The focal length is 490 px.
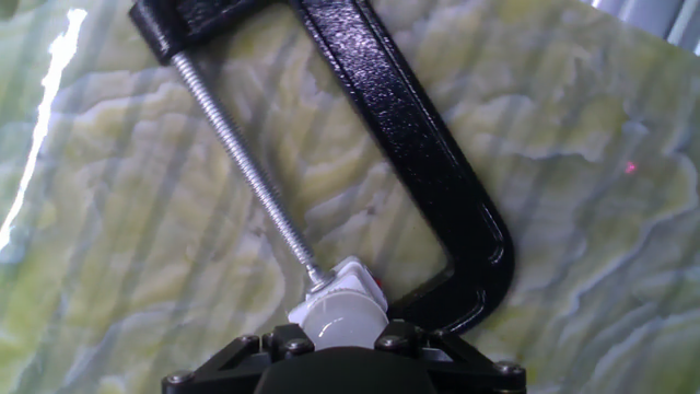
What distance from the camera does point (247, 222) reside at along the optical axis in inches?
13.28

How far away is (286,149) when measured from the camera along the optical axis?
0.333 meters

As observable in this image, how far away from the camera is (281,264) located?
1.117 feet

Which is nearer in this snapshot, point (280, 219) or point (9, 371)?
point (280, 219)

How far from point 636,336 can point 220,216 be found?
0.301 metres

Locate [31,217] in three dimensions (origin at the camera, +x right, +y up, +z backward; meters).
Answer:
(-0.218, -0.017, -0.336)

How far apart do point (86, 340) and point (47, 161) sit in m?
0.126

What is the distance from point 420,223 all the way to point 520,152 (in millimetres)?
82

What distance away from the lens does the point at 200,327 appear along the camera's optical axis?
344mm

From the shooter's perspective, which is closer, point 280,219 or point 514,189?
point 280,219

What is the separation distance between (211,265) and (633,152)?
0.974 ft

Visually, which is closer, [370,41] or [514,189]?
[370,41]

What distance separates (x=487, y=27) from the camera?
0.327m

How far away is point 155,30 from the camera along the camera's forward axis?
11.70 inches

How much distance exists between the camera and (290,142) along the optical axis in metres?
0.332

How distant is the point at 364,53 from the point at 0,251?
28.0 centimetres

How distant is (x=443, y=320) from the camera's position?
1.081ft

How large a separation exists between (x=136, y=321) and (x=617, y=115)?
35.6 centimetres

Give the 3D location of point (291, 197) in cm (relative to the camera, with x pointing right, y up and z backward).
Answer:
(-4.2, -0.3, -33.6)

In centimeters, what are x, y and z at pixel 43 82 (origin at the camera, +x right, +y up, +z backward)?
(-20.4, 7.2, -32.7)

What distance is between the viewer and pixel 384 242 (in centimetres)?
34.0
